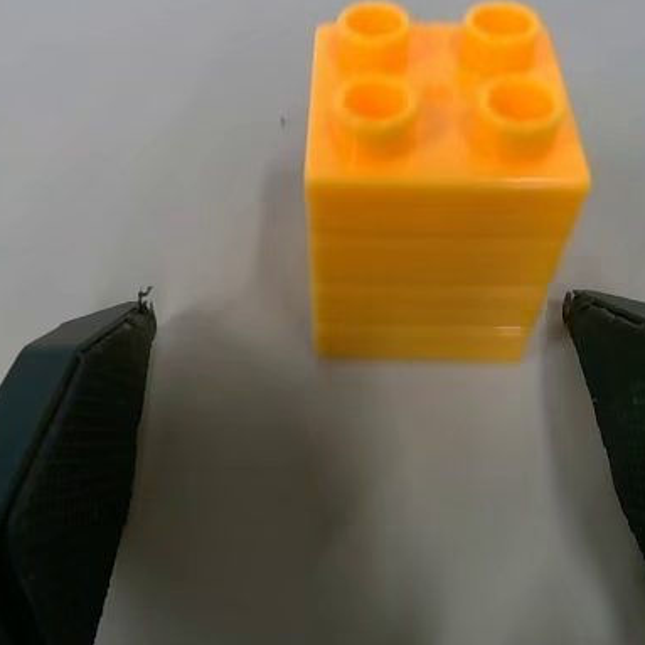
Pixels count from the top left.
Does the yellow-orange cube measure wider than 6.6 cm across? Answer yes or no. no
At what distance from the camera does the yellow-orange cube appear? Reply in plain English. Along the camera's viewing axis, the yellow-orange cube is 7.4 cm out.
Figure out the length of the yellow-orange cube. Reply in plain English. From one end to the other, the yellow-orange cube is roughly 4.7 cm.
